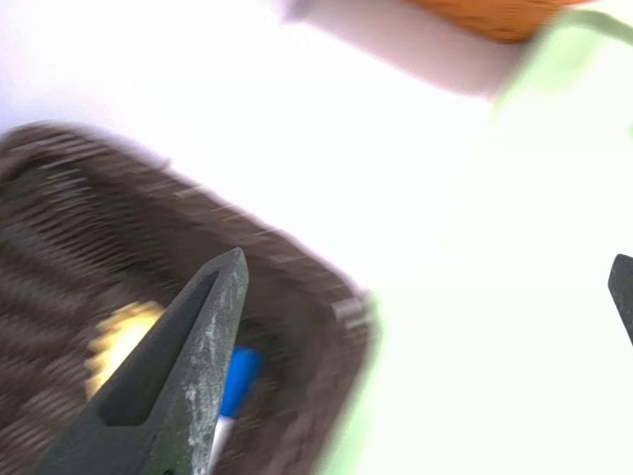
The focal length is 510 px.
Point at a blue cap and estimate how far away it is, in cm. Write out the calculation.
Location: (240, 384)
Edges: (226, 419), (250, 348)
Size in pixels = √((250 − 226)² + (419 − 348)²) = 75 px
Actual size ≈ 4.1 cm
Distance from the camera = focal length × actual size / size in pixels = 510 × 4.1 / 75 = 27.9 cm
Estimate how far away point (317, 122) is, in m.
0.36
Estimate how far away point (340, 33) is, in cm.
38.3
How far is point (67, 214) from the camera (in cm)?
26.3
